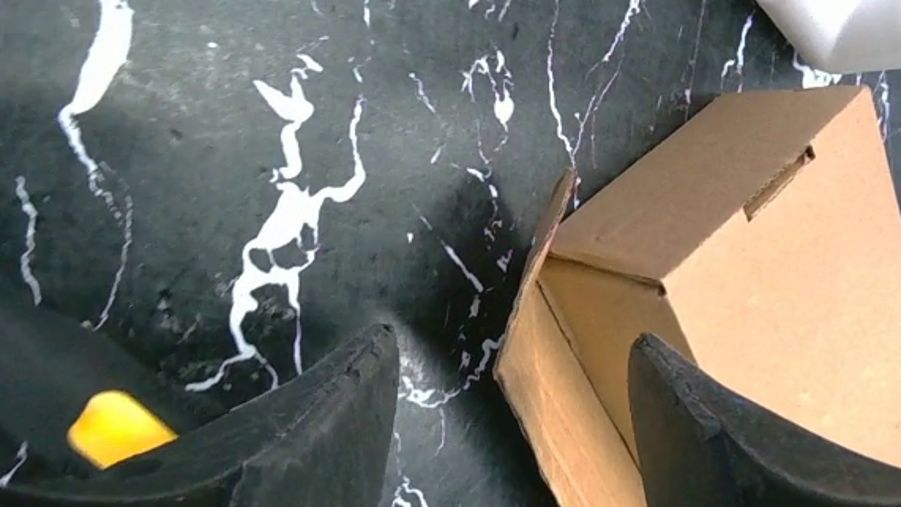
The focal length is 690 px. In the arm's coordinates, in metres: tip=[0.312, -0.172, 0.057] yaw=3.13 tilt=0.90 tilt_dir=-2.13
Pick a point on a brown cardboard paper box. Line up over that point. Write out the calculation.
Brown cardboard paper box: at (736, 251)
Spot straight below the gripper: (429, 310)
Error right in the image ≈ 0.056 m
Error up in the image ≈ 0.018 m
Image right, in the arm's axes = (cos(yaw), sin(yaw)) = (cos(3.13), sin(3.13)) = (-1.000, 0.012)
Image up, in the arm's axes = (-sin(yaw), cos(yaw)) = (-0.012, -1.000)
Move = error right × image right + error up × image up = 0.056 × (-1.000, 0.012) + 0.018 × (-0.012, -1.000) = (-0.056, -0.017) m
Target = tip + move = (0.312, -0.172) + (-0.056, -0.017) = (0.256, -0.189) m
Distance to move = √((-0.056)² + (-0.017)²) = 0.059 m
Lined up to begin with (within 0.02 m)? 0.059 ≥ 0.02, so no
